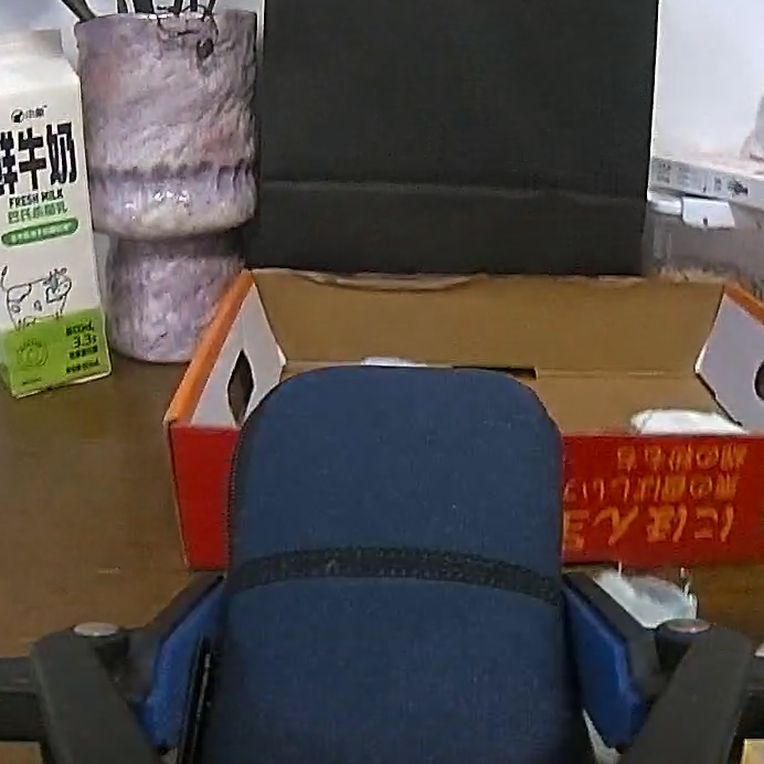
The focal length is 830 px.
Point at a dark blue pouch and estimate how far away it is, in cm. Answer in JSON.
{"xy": [392, 602], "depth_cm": 12.6}
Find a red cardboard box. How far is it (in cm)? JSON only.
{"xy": [676, 507], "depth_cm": 33.6}
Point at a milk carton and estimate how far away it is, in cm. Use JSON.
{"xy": [33, 213], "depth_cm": 47.3}
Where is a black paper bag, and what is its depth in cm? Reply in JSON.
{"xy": [454, 83], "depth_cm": 49.6}
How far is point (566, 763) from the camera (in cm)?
11.4
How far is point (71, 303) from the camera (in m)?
0.508
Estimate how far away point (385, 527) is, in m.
0.139
